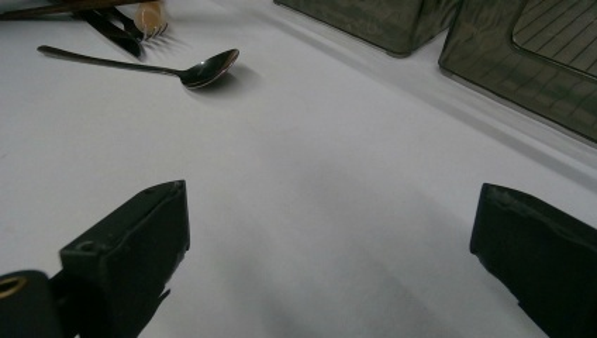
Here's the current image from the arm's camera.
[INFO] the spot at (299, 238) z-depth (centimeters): 14
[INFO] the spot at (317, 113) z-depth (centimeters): 19
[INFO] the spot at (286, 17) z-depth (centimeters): 26
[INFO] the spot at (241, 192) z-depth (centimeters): 15
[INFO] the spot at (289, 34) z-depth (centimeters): 25
